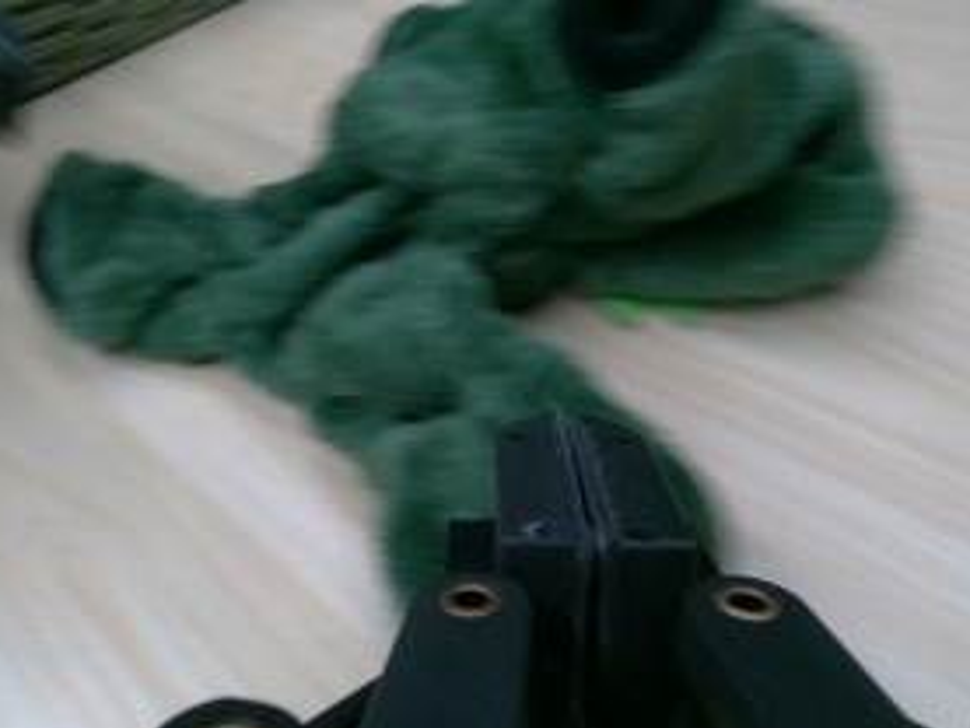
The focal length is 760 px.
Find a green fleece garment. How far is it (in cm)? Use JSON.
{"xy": [509, 183], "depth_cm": 19.2}
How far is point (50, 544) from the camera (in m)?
0.193
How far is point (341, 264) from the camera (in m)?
0.203
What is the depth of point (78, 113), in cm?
33.6
